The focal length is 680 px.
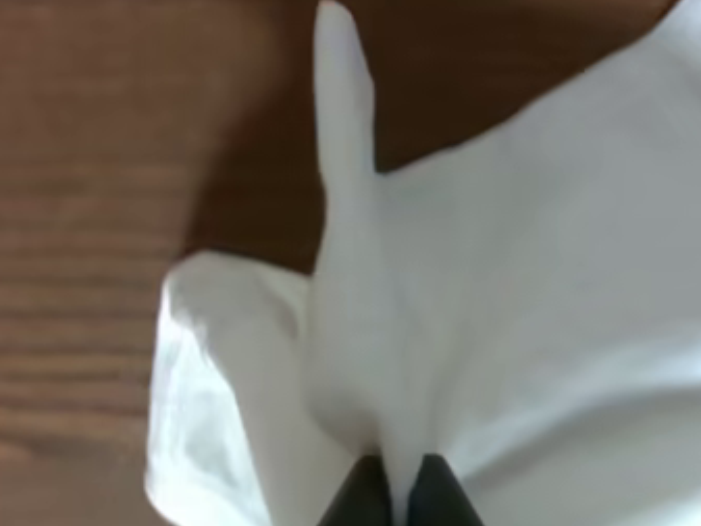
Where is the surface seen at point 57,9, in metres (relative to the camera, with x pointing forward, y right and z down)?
(0.195, -0.083, -0.072)

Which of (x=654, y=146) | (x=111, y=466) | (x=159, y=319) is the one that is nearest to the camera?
(x=654, y=146)

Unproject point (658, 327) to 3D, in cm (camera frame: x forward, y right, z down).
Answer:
(19.1, 8.9, 1.9)

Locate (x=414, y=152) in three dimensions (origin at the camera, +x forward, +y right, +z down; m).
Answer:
(0.198, 0.019, -0.033)

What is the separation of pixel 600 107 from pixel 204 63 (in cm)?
11.4

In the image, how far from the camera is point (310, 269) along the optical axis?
0.699 ft

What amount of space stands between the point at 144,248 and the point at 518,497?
141 mm

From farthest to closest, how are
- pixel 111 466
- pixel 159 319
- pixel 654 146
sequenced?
pixel 111 466 > pixel 159 319 > pixel 654 146

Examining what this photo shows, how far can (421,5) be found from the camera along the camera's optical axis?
19.1 centimetres

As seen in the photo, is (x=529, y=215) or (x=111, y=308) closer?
(x=529, y=215)

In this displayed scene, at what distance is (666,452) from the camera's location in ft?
0.67

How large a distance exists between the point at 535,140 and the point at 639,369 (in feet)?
0.24

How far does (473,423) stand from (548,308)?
0.04 m

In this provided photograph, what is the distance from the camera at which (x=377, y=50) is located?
0.19 meters

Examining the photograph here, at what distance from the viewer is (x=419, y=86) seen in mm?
196

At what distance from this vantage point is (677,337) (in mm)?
191

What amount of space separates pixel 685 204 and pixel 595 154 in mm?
30

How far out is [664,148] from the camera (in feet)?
0.61

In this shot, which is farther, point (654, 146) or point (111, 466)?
point (111, 466)

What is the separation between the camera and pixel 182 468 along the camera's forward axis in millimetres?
216

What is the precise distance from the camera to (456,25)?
0.629 ft

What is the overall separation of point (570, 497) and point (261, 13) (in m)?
0.17

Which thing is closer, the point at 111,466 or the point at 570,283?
the point at 570,283
